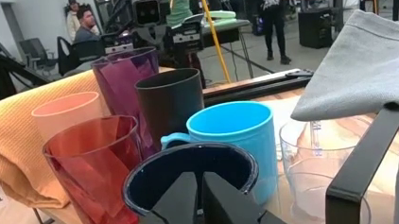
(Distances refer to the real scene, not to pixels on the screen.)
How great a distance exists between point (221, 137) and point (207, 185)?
182 mm

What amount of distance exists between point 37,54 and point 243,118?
5.38 metres

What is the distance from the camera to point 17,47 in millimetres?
4787

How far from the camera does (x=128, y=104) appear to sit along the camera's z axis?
0.40 metres

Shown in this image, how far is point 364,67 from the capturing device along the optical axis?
0.23m

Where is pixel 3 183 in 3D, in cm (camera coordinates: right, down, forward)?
(-23.8, 8.7, 34.5)

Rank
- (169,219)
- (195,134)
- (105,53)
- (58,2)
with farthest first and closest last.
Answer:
(58,2), (105,53), (195,134), (169,219)

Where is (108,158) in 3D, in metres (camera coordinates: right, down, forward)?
(-0.078, 0.040, 0.254)

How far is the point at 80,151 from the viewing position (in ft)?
1.01

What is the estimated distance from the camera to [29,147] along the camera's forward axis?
357 mm

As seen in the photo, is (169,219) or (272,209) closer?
(169,219)

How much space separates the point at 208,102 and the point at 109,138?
50.2cm

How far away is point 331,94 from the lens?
0.705 feet

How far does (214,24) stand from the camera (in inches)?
45.44

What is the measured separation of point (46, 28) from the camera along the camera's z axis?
4.79 metres

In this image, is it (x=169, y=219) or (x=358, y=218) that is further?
(x=358, y=218)

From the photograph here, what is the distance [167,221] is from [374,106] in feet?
0.50

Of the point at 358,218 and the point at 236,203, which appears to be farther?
the point at 358,218

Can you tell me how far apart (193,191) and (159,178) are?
0.458 feet

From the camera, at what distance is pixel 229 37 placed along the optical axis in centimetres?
120.6

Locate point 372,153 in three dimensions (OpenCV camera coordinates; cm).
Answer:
(7.2, 1.7, 13.2)

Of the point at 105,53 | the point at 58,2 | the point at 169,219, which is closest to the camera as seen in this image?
the point at 169,219

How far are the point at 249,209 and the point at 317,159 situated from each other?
207 mm
